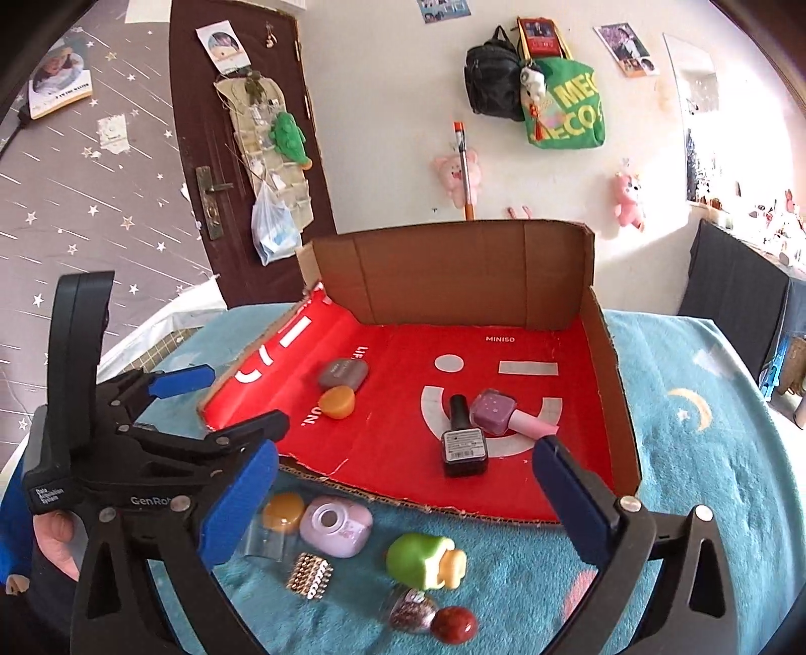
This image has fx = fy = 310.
Input: How broad is the dark nail-polish bottle at <466, 456>?
1) 32 mm
2) 58 mm
Output: 1) 32 mm
Input: What distance separates the green toy at <286, 135> from the camera?
1) 926 mm
2) 493 mm
3) 262 mm
Output: 1) 926 mm
